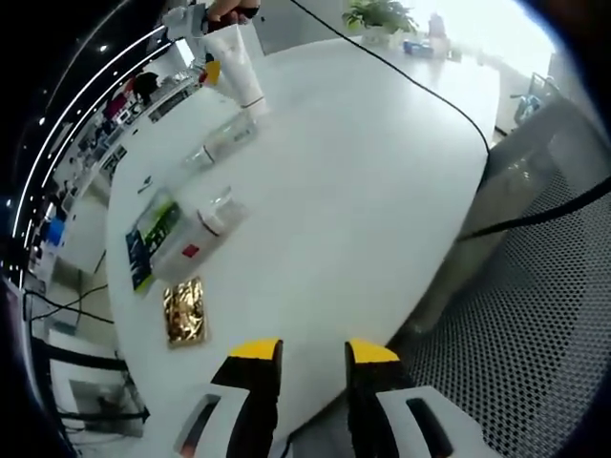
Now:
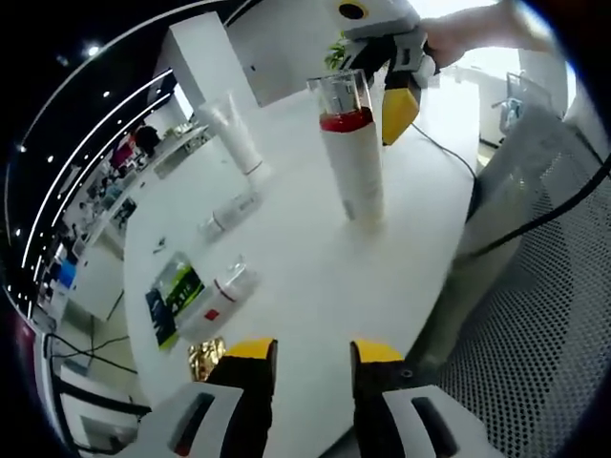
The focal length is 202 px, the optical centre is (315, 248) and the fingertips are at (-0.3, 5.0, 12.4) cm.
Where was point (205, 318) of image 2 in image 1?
[184, 255]
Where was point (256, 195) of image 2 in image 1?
[253, 126]
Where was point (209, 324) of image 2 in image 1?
[187, 262]
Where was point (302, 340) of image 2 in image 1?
[288, 285]
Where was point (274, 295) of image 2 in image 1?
[260, 229]
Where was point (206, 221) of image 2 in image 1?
[195, 154]
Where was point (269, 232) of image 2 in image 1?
[263, 163]
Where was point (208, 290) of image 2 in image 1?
[188, 223]
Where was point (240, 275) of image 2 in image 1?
[224, 205]
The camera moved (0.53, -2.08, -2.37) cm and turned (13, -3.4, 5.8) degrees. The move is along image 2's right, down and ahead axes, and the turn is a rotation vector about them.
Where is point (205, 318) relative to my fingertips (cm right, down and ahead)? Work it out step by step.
Match in image 1: (184, 255)
Lens distortion: too large to triangulate
Depth ≈ 19.1 cm
Right of the camera ≈ -12.1 cm
Down from the camera ≈ 7.7 cm
Offset = (right, down, depth) - fingertips = (-12.1, 7.7, 19.1) - (-0.3, 5.0, 12.4) = (-11.8, 2.7, 6.7) cm
Is that point where the fingertips would close? no
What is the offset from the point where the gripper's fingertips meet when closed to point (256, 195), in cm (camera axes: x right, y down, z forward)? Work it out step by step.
Match in image 1: (253, 126)
Lens distortion: too large to triangulate
Depth ≈ 30.2 cm
Right of the camera ≈ -9.3 cm
Down from the camera ≈ -8.5 cm
Offset = (right, down, depth) - fingertips = (-9.3, -8.5, 30.2) - (-0.3, 5.0, 12.4) = (-9.0, -13.5, 17.8) cm
Is that point where the fingertips would close? no
